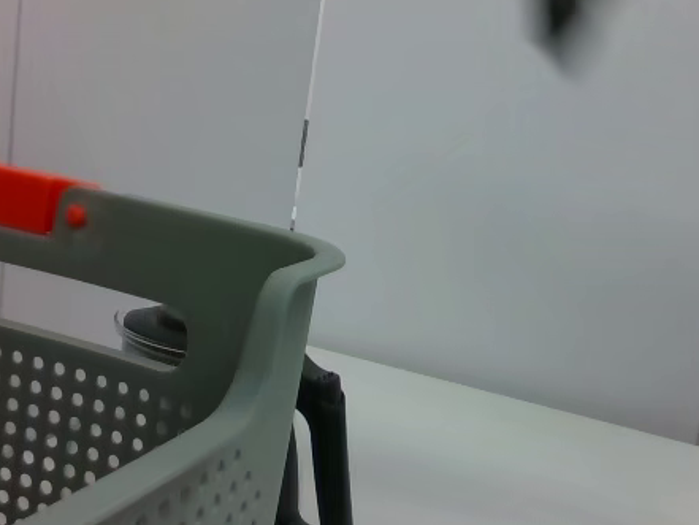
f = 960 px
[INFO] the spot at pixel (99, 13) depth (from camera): 579 mm.
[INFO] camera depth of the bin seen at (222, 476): 267 mm.
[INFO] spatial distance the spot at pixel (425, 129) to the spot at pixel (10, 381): 522 mm.
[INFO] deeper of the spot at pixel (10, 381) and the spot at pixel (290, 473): The spot at pixel (290, 473).
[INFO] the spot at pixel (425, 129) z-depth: 846 mm.
